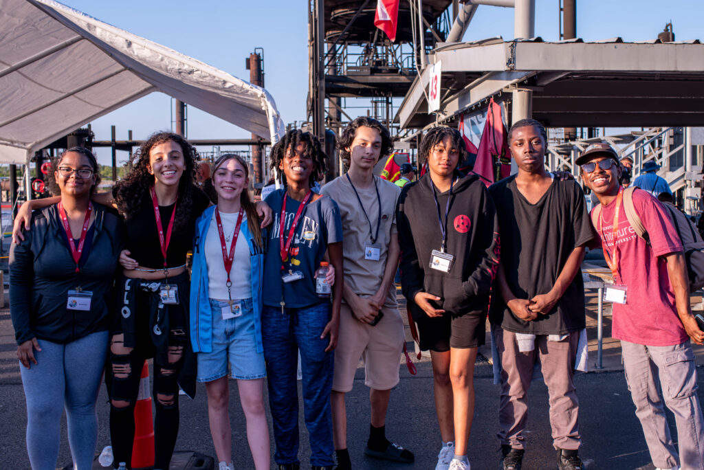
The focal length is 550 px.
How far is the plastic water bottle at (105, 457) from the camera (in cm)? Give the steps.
Opposite edges: (106, 446), (106, 466)
Actual span ≈ 13.2 cm
Span in the image = 466 - 446 = 20 px
Distance = focal length × actual span / span in the image = 550 × 13.2 / 20 = 363.0 cm
